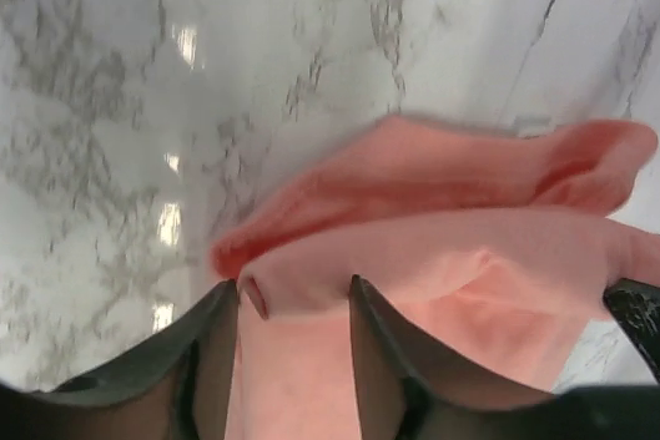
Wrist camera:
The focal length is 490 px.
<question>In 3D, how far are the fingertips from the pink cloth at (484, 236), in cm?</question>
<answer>7.1</answer>
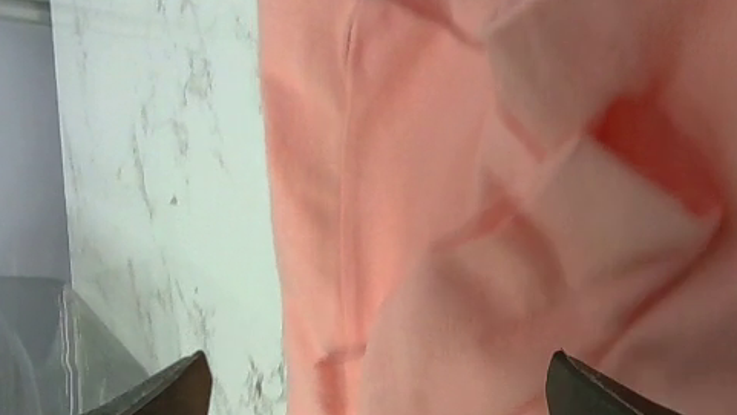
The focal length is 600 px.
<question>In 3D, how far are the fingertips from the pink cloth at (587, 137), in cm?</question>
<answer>7.9</answer>
